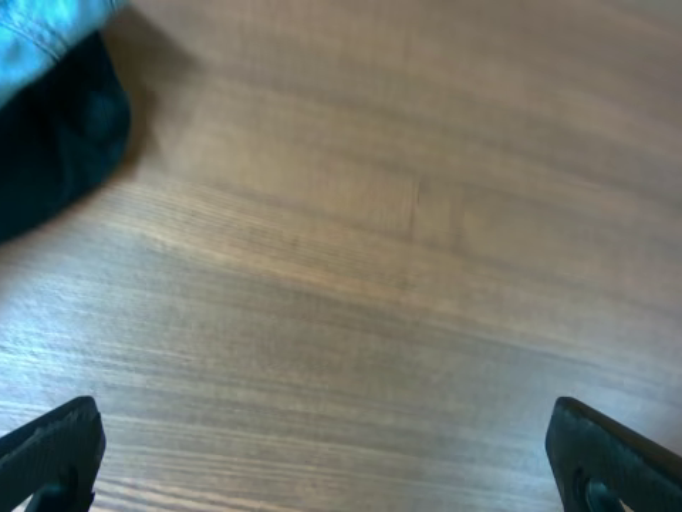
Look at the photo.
Operator: What's the planar correction from the current tool axis to the dark cloth at (46, 151)?
Robot: Left: 0.151 m, then up: 0.015 m.
Operator: In the direction the gripper is pointing, how far off is the dark cloth at (46, 151)?
Robot: 0.173 m.
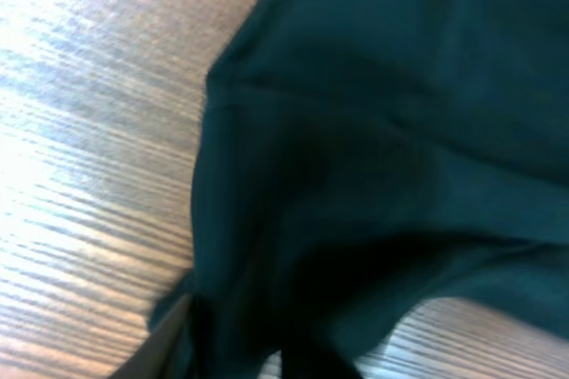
Operator: In the direction the gripper is pointing, how far off is the dark cloth at (384, 199)?
Robot: 0.079 m.
